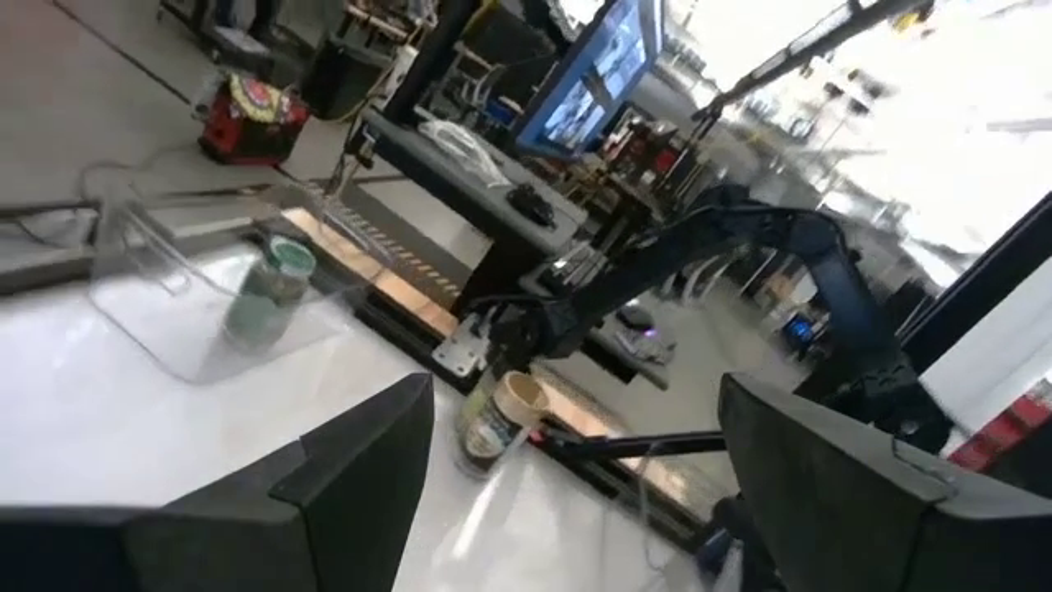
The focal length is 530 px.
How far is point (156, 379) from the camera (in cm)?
44.0
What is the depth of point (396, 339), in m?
0.703
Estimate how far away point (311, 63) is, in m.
4.409
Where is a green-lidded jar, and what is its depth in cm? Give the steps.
Location: (275, 285)
Opposite edges: (243, 347), (297, 243)
Apparent size = sqrt((297 - 243)^2 + (347 - 243)^2) = 117 px
Actual size: about 11.0 cm
Distance = focal length * actual size / apparent size = 530 * 11.0 / 117 = 49.8 cm
